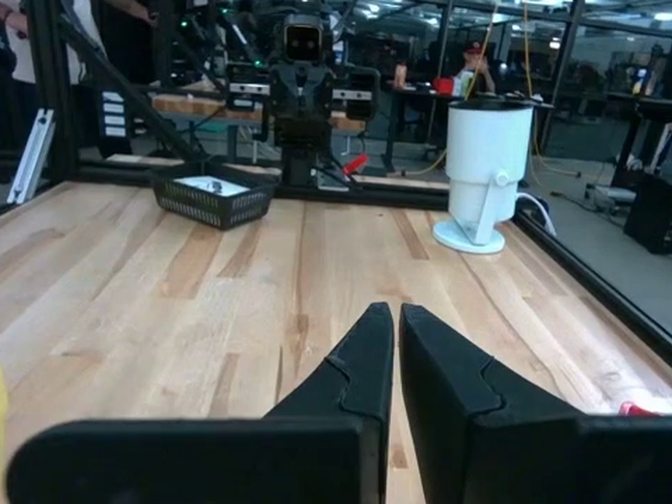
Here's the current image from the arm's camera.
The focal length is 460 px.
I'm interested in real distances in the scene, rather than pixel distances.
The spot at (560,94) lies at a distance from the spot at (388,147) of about 2.176 m.
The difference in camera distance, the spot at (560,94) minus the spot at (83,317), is 4.248 m.
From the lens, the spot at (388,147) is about 3.950 m away.
